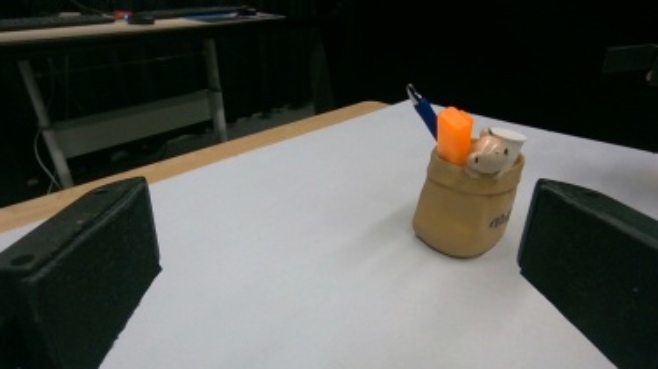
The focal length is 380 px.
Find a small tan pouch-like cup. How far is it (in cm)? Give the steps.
Pixel: (466, 203)
Endpoints: (424, 187), (509, 212)
Size in pixels = sqrt((509 - 424)^2 + (212 - 187)^2) = 89 px
Physical size: about 7.0 cm
Depth = focal length * physical size / size in pixels = 380 * 7.0 / 89 = 29.9 cm
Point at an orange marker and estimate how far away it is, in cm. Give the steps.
Pixel: (455, 119)
Endpoints: (455, 109), (455, 163)
Size in pixels = 163 - 109 = 54 px
Physical size: about 4.0 cm
Depth = focal length * physical size / size in pixels = 380 * 4.0 / 54 = 28.1 cm
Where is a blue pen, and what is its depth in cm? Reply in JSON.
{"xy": [422, 105], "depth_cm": 31.0}
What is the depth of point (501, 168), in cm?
27.1
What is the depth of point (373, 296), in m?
0.282
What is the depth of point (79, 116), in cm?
183.4
